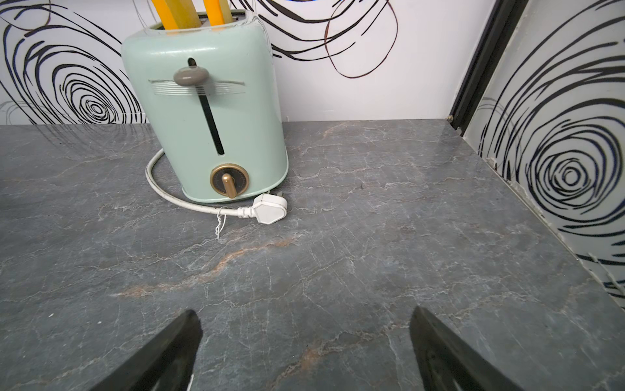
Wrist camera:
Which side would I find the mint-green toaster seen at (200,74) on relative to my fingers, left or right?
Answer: Left.
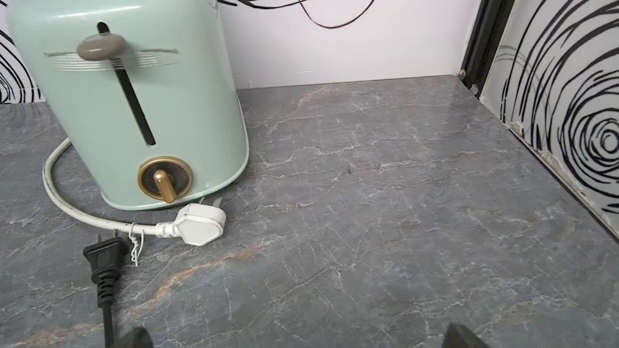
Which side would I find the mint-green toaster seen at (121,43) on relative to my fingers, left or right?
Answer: Left.
